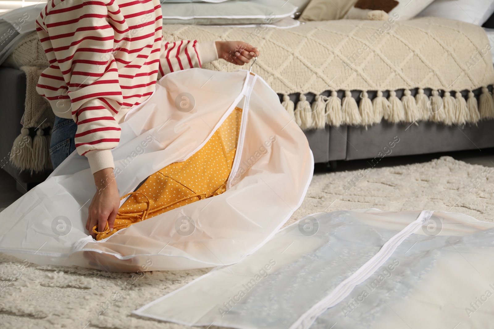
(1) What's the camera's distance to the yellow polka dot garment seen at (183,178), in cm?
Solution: 180.9
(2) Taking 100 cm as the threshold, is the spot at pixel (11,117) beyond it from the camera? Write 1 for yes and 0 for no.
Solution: 1
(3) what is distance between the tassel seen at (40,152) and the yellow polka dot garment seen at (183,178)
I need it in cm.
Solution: 61.9
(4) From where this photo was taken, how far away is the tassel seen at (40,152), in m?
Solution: 2.168
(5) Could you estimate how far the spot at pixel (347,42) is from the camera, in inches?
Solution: 97.7
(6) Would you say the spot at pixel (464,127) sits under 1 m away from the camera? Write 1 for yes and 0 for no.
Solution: 0
